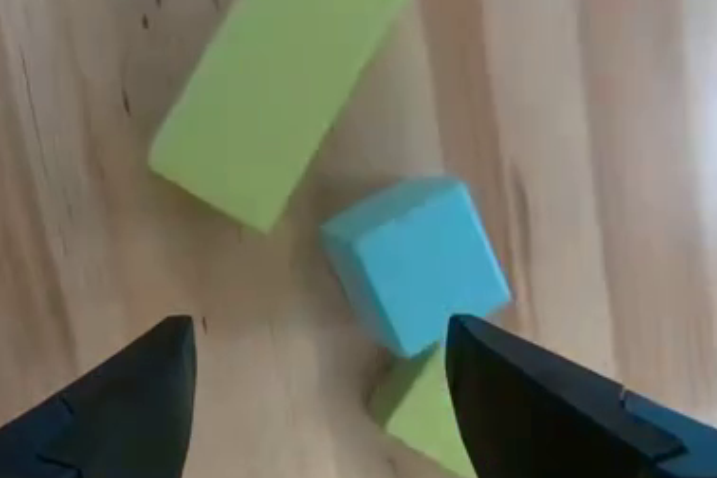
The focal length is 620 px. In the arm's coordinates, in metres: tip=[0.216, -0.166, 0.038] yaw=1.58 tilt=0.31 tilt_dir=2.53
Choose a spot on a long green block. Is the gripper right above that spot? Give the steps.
Long green block: at (277, 67)
Going straight down, the gripper lands at: (275, 286)
Offset right in the image ≈ -0.006 m
Offset up in the image ≈ 0.049 m
Image right, in the arm's axes = (cos(yaw), sin(yaw)) = (cos(1.58), sin(1.58)) = (-0.009, 1.000)
Image up, in the arm's axes = (-sin(yaw), cos(yaw)) = (-1.000, -0.009)
Move = offset right × image right + offset up × image up = -0.006 × (-0.009, 1.000) + 0.049 × (-1.000, -0.009) = (-0.049, -0.006) m
Goal = tip + move = (0.216, -0.166) + (-0.049, -0.006) = (0.167, -0.172) m
Distance to move = √((-0.049)² + (-0.006)²) = 0.049 m
Lined up (within 0.02 m)? 0.049 ≥ 0.02, so no
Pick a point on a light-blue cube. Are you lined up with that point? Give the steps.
Light-blue cube: at (414, 264)
Going straight down, the gripper lands at: (275, 286)
Offset right in the image ≈ 0.025 m
Offset up in the image ≈ 0.010 m
Image right, in the arm's axes = (cos(yaw), sin(yaw)) = (cos(1.58), sin(1.58)) = (-0.009, 1.000)
Image up, in the arm's axes = (-sin(yaw), cos(yaw)) = (-1.000, -0.009)
Move = offset right × image right + offset up × image up = 0.025 × (-0.009, 1.000) + 0.010 × (-1.000, -0.009) = (-0.010, 0.025) m
Goal = tip + move = (0.216, -0.166) + (-0.010, 0.025) = (0.206, -0.141) m
Distance to move = √((-0.010)² + 0.025²) = 0.027 m
Lined up (within 0.02 m)? 0.027 ≥ 0.02, so no
